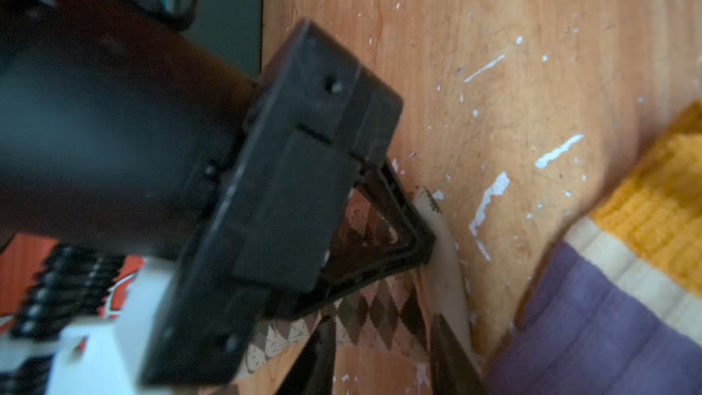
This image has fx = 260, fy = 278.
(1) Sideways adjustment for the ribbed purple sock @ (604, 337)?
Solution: Right: 0.077 m.
